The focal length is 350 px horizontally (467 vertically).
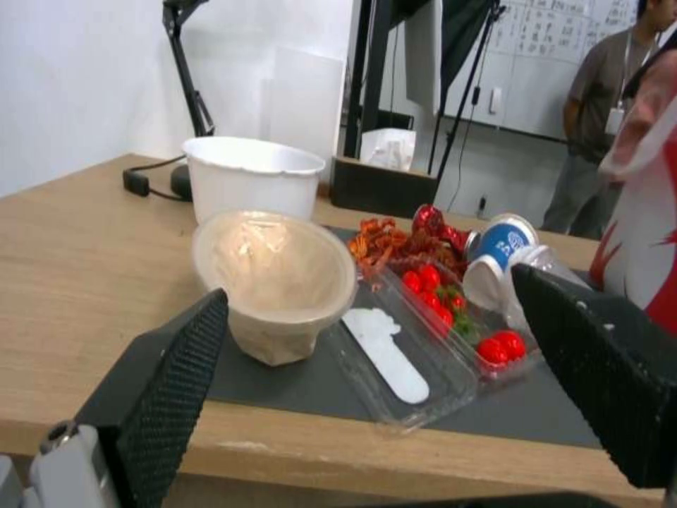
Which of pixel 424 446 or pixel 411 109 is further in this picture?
pixel 411 109

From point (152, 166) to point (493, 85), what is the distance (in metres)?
2.471

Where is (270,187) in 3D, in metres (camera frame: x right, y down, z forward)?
(-0.095, -0.073, 0.466)

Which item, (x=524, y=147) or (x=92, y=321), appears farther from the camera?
(x=524, y=147)

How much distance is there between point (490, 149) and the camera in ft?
9.727

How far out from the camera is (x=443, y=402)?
0.284m

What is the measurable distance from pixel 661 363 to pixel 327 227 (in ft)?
1.860

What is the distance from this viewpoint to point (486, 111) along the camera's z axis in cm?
253.4

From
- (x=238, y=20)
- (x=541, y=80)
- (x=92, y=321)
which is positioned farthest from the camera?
(x=541, y=80)

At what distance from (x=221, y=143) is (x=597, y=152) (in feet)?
8.090

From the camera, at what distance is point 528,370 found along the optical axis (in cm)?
35.5

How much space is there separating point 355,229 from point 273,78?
0.312m

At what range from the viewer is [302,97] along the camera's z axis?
0.736 meters

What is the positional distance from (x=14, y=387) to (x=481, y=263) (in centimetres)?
46.8

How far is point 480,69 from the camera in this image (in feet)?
8.020

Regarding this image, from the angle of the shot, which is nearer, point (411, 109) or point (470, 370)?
point (470, 370)

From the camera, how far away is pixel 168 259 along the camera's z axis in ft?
1.396

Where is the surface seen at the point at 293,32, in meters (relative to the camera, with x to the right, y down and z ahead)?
(-0.103, -0.374, 0.746)

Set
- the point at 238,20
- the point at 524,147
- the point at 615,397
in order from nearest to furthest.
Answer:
the point at 615,397
the point at 238,20
the point at 524,147

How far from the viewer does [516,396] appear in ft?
1.057

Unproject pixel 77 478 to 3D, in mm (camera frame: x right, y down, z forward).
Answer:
(-45, 28, 58)

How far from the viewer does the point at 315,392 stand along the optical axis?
0.283 meters

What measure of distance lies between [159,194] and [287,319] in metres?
0.469
